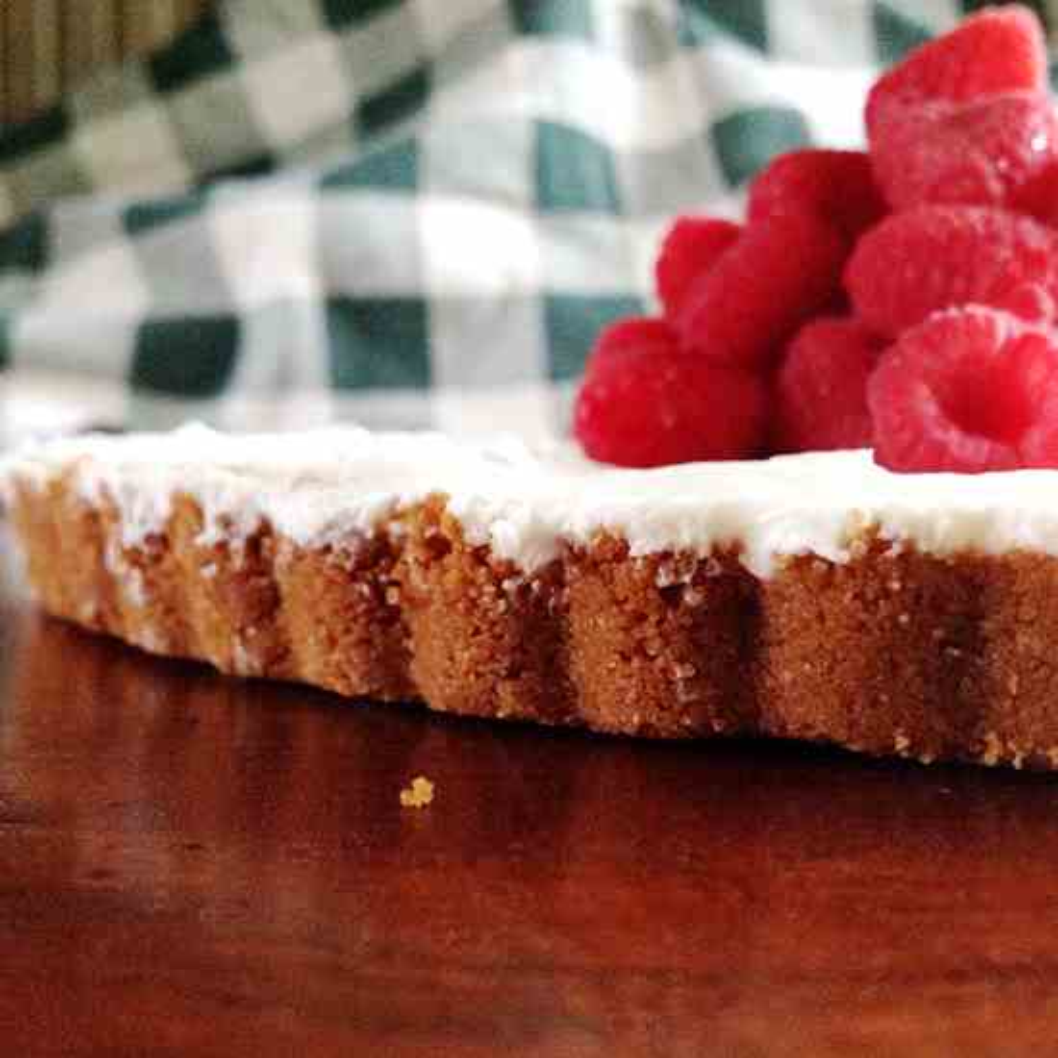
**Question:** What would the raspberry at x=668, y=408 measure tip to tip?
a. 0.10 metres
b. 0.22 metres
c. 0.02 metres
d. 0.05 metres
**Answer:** c

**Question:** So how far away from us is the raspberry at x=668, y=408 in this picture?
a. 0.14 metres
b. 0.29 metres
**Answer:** b

